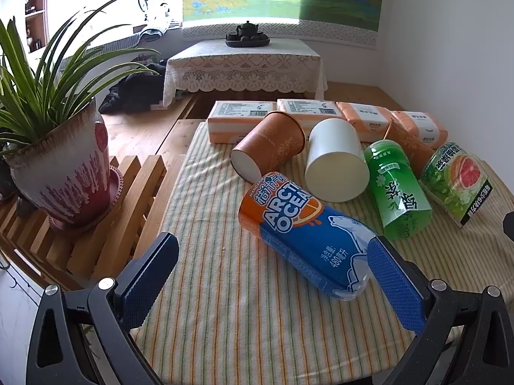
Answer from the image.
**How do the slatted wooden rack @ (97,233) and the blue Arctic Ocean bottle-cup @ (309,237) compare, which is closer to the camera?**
Should be the blue Arctic Ocean bottle-cup.

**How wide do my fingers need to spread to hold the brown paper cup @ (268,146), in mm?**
I'd estimate 59 millimeters.

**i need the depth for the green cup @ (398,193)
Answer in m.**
Depth: 0.216 meters.

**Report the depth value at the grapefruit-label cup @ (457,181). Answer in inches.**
It's 8.7 inches away.

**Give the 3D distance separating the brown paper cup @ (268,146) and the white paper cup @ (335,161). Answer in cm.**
Estimated: 8.2 centimeters.

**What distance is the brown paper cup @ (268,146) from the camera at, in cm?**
It's about 27.5 centimeters away.

